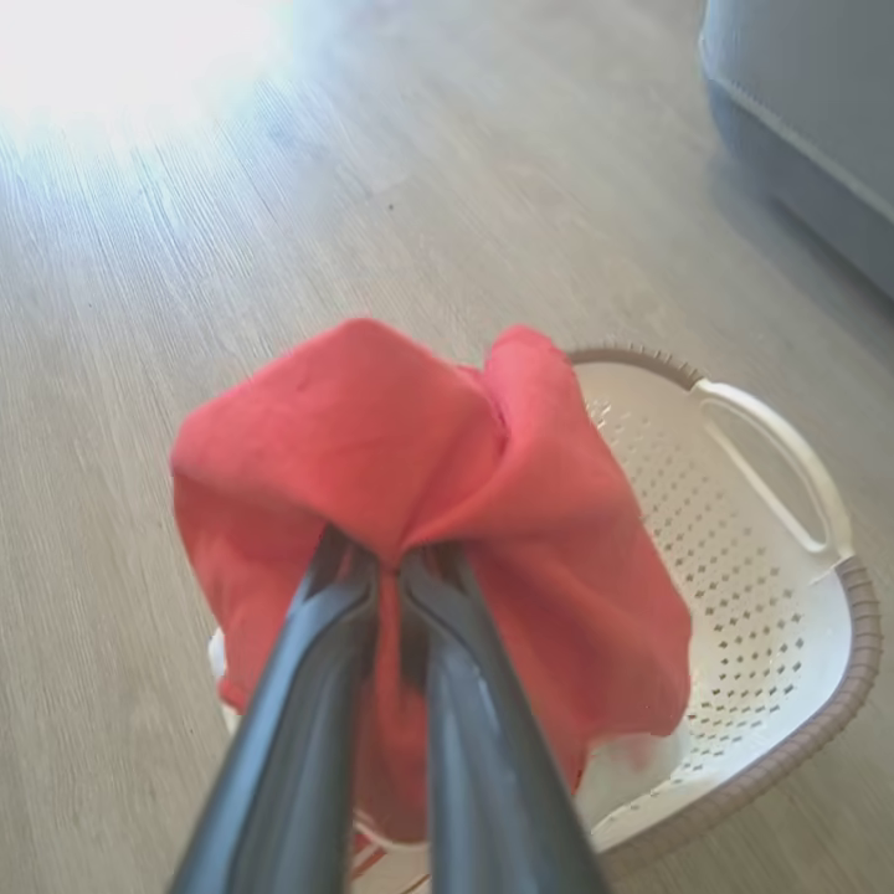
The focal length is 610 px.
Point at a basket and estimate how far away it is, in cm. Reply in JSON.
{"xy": [751, 538], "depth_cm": 34.2}
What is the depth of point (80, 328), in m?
0.65
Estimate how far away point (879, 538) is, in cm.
44.3
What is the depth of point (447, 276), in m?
0.61
